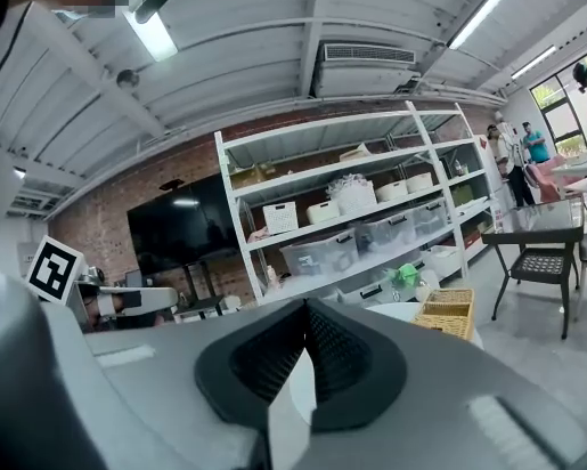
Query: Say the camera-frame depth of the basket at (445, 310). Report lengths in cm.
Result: I'd say 32.2 cm.
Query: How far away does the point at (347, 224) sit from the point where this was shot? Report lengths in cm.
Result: Its depth is about 183.4 cm.
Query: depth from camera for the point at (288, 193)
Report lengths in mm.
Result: Around 1808 mm.
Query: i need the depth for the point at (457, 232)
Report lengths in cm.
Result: 129.4 cm or so.
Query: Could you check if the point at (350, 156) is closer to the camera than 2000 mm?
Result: yes
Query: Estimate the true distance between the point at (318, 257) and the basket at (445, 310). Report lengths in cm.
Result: Straight line: 98.5 cm.
